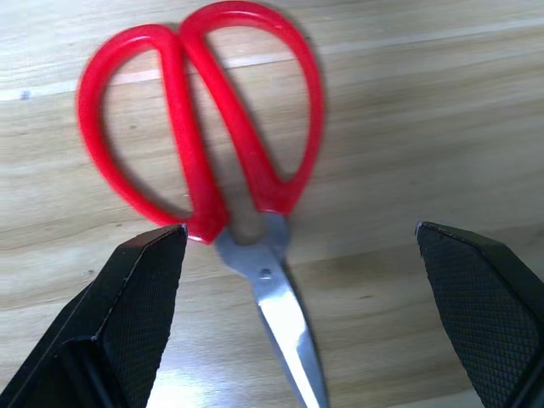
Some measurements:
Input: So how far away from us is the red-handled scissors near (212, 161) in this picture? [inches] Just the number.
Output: 6
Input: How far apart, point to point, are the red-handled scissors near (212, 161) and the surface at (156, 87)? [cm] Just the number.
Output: 4
